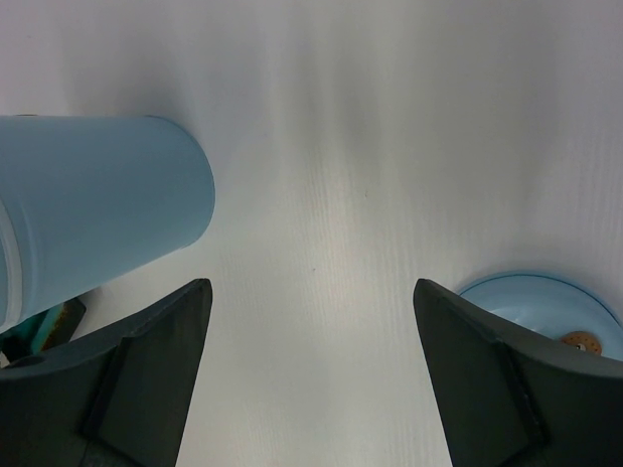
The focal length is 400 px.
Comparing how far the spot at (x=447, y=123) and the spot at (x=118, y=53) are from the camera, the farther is the spot at (x=118, y=53).
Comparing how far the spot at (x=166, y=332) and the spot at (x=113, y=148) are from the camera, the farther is the spot at (x=113, y=148).
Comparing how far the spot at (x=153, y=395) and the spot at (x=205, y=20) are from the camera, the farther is the spot at (x=205, y=20).
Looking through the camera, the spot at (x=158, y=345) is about 10.1 centimeters away.
